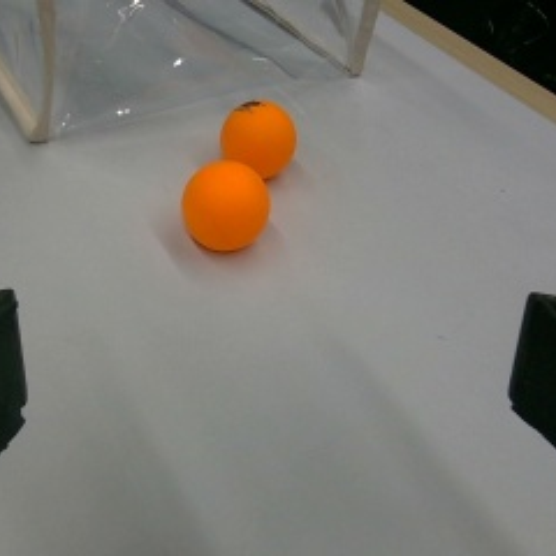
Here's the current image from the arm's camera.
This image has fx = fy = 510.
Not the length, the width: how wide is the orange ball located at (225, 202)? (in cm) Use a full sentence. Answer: The orange ball located at (225, 202) is approximately 3.9 centimetres in width.
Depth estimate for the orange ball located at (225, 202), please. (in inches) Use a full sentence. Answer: The distance from the camera to the orange ball located at (225, 202) is 8.4 inches.
